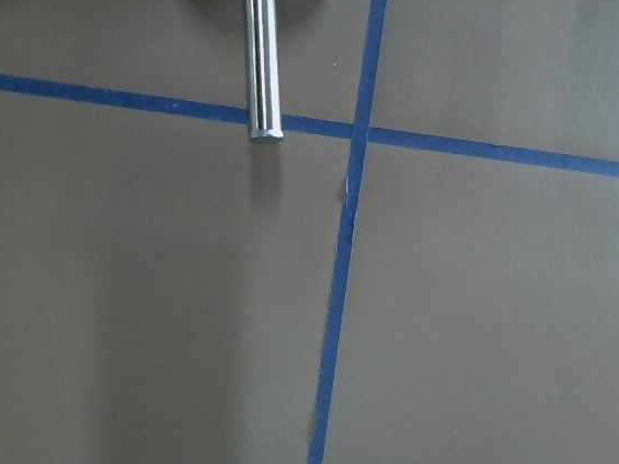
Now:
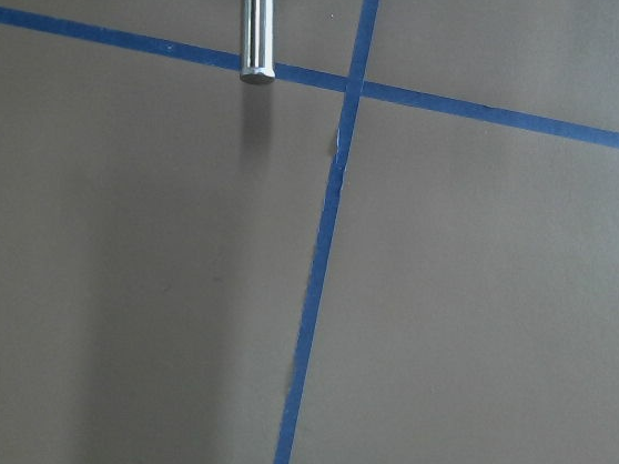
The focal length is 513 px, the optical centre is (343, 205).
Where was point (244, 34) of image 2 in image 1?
[251, 96]
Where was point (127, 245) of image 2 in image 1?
[142, 304]
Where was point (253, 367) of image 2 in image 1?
[275, 418]
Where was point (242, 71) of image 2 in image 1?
[250, 131]
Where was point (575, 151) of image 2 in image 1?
[583, 183]
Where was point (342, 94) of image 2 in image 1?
[348, 141]
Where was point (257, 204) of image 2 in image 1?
[270, 256]
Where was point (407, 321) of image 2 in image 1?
[426, 362]
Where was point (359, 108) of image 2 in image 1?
[367, 153]
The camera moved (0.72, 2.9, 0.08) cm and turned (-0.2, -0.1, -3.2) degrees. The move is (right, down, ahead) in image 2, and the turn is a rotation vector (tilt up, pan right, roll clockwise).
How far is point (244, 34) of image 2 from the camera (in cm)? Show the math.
In image 1: (251, 96)
Lens distortion: small
With the camera's turn undone = (251, 96) rotated by (0.2, 0.1, 3.2) degrees = (258, 89)
Parallax in y = 89 - 34 = 55 px
Pixels from centre = 89 - 205 = -116 px
Depth = (focal length * move down - pixels from centre * move ahead) / parallax = (513 * 2.9 - (-116) * 0.08) / 55 = (1487.7 - (-9.28)) / 55 = 1496.98 / 55 = 27.2 cm
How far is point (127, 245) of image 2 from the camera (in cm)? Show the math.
In image 1: (142, 304)
Lens distortion: small
With the camera's turn undone = (142, 304) rotated by (0.2, 0.1, 3.2) degrees = (138, 291)
Parallax in y = 291 - 245 = 46 px
Pixels from centre = 291 - 205 = 86 px
Depth = (focal length * move down - pixels from centre * move ahead) / parallax = (513 * 2.9 - 86 * 0.08) / 46 = (1487.7 - 6.88) / 46 = 1480.82 / 46 = 32.2 cm
